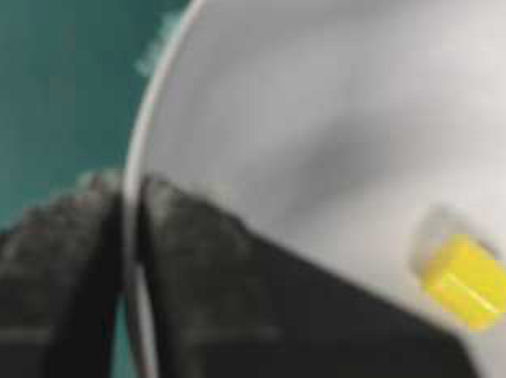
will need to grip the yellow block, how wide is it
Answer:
About 16 millimeters across.
